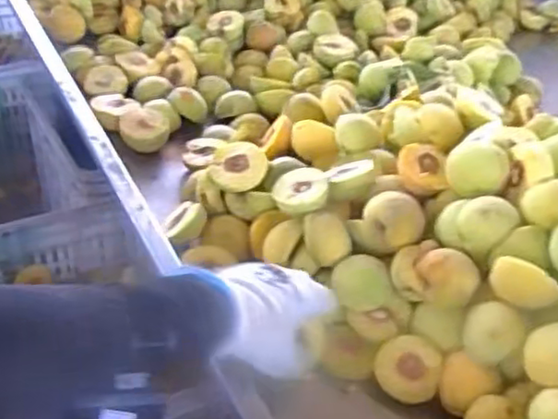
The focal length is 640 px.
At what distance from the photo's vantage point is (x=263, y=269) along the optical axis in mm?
542

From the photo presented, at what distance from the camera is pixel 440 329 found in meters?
0.61

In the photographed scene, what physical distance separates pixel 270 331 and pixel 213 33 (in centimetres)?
65.3

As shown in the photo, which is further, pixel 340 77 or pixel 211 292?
pixel 340 77

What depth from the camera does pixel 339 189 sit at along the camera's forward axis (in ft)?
2.27

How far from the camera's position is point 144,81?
916mm

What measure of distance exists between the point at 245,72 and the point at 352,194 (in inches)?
15.31

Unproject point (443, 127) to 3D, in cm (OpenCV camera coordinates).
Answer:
(18.0, -8.9, 73.4)

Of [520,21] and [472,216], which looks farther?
[520,21]

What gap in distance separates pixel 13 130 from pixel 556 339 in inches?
44.91

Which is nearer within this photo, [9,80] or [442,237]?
[442,237]

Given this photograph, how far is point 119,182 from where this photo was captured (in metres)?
0.70

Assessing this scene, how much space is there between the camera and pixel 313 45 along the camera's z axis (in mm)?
1037

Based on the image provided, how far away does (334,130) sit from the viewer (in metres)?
0.78

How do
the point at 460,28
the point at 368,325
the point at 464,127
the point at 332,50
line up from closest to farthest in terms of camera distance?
the point at 368,325 → the point at 464,127 → the point at 332,50 → the point at 460,28

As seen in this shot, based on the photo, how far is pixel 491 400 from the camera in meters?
0.55

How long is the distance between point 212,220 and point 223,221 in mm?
12

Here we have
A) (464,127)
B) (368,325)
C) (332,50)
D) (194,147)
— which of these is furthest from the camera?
(332,50)

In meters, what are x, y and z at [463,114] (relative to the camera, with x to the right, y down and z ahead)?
(0.204, -0.104, 0.740)

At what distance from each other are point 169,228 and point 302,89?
362mm

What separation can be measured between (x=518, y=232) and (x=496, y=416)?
0.17m

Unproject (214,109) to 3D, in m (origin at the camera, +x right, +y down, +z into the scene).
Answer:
(-0.093, -0.141, 0.921)

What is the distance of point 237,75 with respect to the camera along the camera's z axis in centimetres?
99.5
